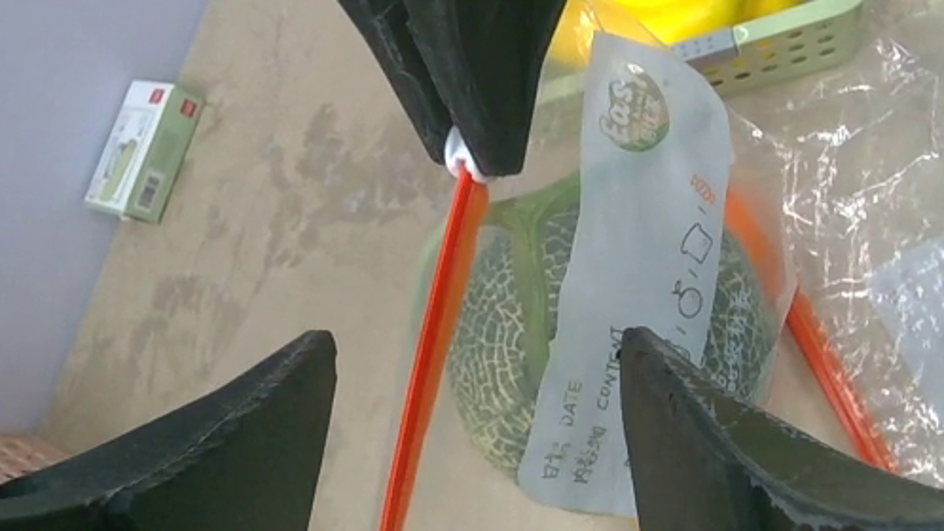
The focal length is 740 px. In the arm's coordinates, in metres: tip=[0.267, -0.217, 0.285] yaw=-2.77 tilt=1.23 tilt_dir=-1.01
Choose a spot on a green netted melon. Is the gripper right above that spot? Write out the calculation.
Green netted melon: at (508, 315)
Spot straight below the gripper: (588, 389)
Offset right in the image ≈ -0.019 m
Offset up in the image ≈ 0.020 m
Image right, in the arm's axes = (cos(yaw), sin(yaw)) = (cos(-2.77), sin(-2.77)) = (-0.932, -0.363)
Image up, in the arm's axes = (-sin(yaw), cos(yaw)) = (0.363, -0.932)
Move = offset right × image right + offset up × image up = -0.019 × (-0.932, -0.363) + 0.020 × (0.363, -0.932) = (0.025, -0.012) m
New position = tip + move = (0.267, -0.217) + (0.025, -0.012) = (0.292, -0.229) m
Distance to move = √(0.025² + (-0.012)²) = 0.028 m
Lined up (within 0.02 m)? 0.028 ≥ 0.02, so no
